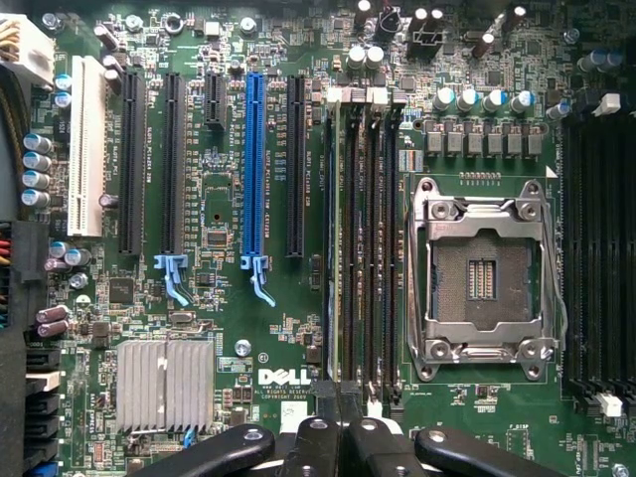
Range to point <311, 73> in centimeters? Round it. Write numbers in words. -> twenty centimetres
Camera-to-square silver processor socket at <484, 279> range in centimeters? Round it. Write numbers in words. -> twenty centimetres
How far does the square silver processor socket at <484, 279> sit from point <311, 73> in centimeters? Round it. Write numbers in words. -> fourteen centimetres
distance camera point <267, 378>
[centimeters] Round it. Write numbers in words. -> twenty centimetres
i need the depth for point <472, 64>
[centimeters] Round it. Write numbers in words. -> twenty-one centimetres
